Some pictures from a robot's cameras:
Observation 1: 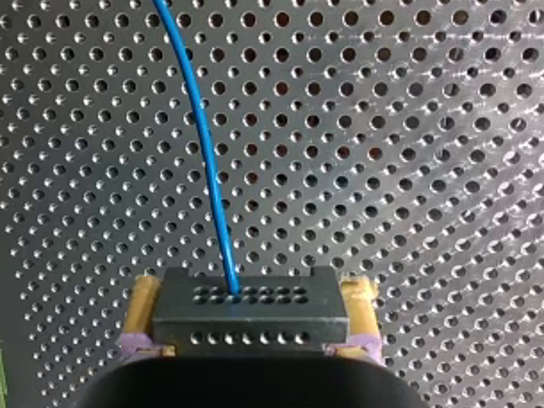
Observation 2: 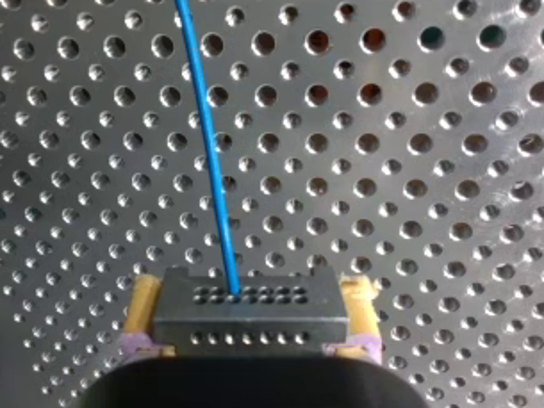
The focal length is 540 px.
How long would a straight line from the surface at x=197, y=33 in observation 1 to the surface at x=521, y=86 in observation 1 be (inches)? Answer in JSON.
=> {"result_in": 7.6}
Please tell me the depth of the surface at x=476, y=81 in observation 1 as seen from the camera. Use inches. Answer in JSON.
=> {"result_in": 12.7}
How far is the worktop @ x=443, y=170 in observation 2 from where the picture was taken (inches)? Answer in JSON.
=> {"result_in": 8.8}
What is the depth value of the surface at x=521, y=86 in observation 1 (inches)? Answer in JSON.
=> {"result_in": 12.7}
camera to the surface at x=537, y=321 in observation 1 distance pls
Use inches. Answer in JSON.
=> {"result_in": 14.7}
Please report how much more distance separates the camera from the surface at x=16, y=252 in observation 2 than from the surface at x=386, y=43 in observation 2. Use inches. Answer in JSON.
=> {"result_in": 3.0}
